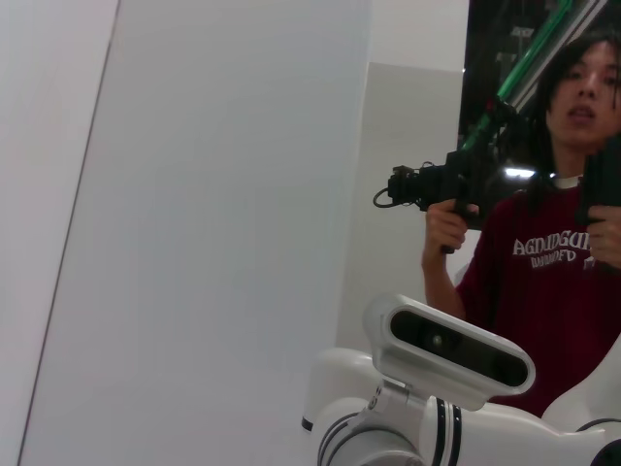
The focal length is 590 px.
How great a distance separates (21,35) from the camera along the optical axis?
0.665m

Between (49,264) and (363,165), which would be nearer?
(49,264)

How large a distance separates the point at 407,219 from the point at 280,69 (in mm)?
1087

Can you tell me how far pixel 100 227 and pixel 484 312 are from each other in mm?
729

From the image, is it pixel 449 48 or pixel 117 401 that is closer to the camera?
pixel 117 401

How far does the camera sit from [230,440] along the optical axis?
0.796m

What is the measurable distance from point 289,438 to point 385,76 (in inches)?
59.17

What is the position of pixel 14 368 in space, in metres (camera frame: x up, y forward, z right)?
(-0.162, 0.729, -0.354)

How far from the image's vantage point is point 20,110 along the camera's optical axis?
0.679 metres

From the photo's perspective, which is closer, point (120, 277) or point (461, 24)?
point (120, 277)

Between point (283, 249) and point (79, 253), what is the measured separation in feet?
0.930

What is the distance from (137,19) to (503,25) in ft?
15.948

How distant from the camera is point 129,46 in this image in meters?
0.891

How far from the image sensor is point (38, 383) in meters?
0.785

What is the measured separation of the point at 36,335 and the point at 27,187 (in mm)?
198

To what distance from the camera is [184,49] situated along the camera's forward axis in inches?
35.31

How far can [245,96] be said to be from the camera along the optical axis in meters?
0.891

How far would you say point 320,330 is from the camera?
84.0 cm

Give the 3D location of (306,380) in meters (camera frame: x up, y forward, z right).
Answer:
(-0.202, 0.825, 0.003)

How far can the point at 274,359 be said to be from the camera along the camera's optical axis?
2.699 ft

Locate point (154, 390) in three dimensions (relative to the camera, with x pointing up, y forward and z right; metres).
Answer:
(-0.209, 0.799, -0.200)
